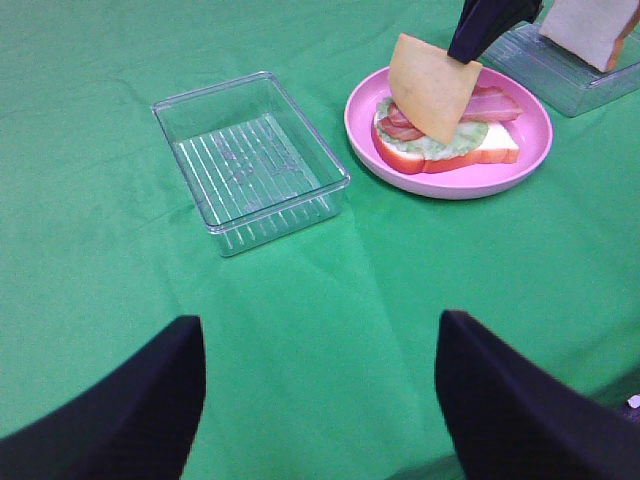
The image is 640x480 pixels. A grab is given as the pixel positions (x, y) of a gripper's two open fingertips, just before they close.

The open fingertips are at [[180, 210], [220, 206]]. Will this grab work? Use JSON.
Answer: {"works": false, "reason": "off_balance"}

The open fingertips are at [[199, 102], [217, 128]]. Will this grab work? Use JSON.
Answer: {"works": true}

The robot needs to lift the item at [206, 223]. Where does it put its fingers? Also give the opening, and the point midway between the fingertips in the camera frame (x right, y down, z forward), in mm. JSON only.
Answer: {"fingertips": [[167, 185], [204, 182]], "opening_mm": 35, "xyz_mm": [-127, -33, 474]}

